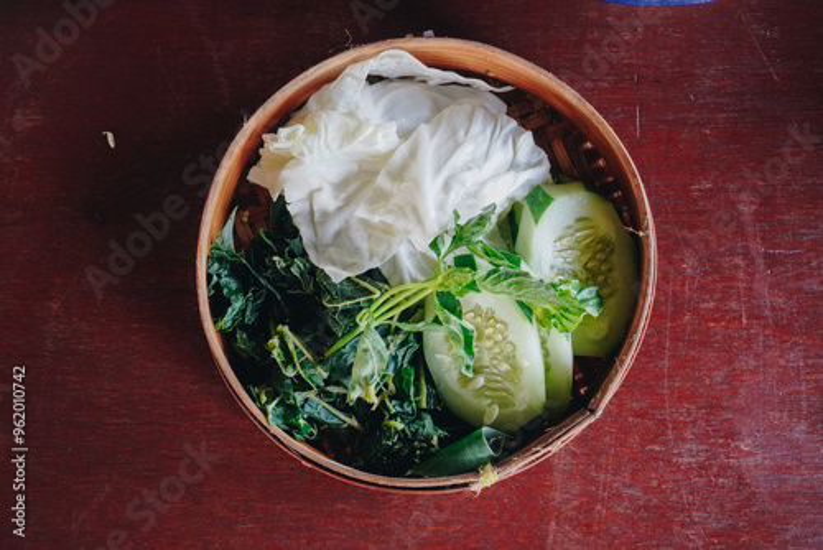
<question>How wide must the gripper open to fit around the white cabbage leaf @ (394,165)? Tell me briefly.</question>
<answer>The white cabbage leaf @ (394,165): about 11 centimeters.</answer>
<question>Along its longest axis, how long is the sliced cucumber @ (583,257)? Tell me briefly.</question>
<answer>Best guess, 7 centimeters.</answer>
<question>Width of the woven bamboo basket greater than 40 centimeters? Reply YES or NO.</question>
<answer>NO</answer>
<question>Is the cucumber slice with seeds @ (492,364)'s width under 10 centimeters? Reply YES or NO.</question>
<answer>YES</answer>
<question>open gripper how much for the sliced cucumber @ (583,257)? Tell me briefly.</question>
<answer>About 4 centimeters.</answer>
